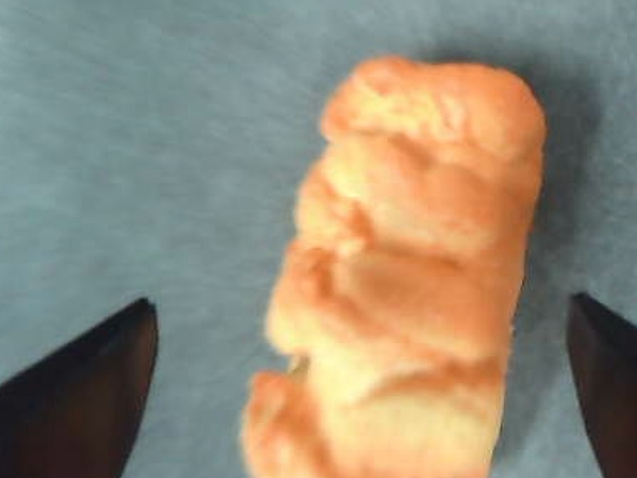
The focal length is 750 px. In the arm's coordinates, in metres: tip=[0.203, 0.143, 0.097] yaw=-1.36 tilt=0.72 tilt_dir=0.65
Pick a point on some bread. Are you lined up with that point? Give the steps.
Bread: at (398, 285)
Where the gripper would land if lowered straight down: (417, 327)
Gap right in the image ≈ -0.005 m
Gap up in the image ≈ 0.009 m
Image right, in the arm's axes = (cos(yaw), sin(yaw)) = (cos(-1.36), sin(-1.36)) = (0.209, -0.978)
Image up, in the arm's axes = (-sin(yaw), cos(yaw)) = (0.978, 0.209)
Move = gap right × image right + gap up × image up = -0.005 × (0.209, -0.978) + 0.009 × (0.978, 0.209) = (0.008, 0.007) m
New position = tip + move = (0.203, 0.143) + (0.008, 0.007) = (0.211, 0.150) m
Distance to move = √(0.008² + 0.007²) = 0.011 m
Lined up (within 0.02 m)? 0.011 < 0.02, so yes
